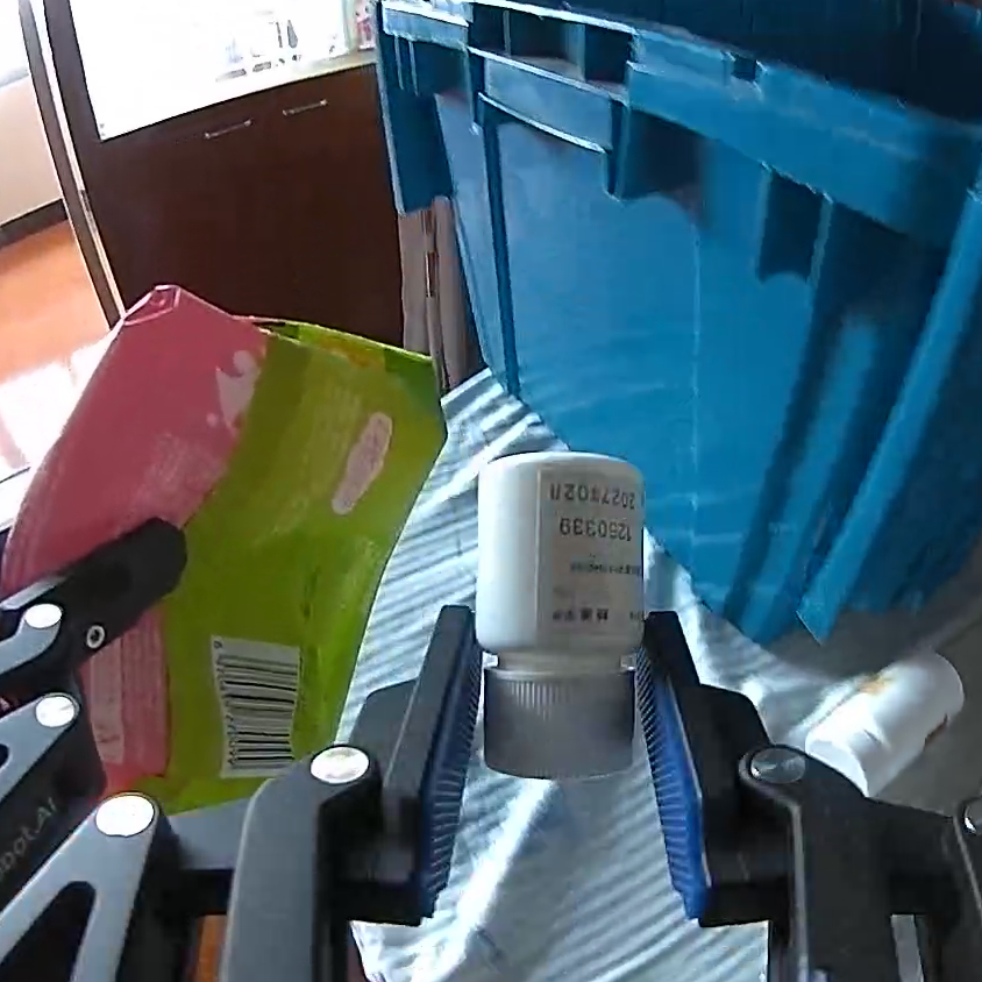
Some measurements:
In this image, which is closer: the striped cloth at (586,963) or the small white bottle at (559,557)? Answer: the small white bottle
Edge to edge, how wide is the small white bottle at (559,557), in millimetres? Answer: roughly 26 mm
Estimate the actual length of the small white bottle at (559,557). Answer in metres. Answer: roughly 0.05 m
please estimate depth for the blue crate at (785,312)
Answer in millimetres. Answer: roughly 220 mm
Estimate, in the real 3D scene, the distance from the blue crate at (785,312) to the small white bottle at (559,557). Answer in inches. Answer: roughly 6 in
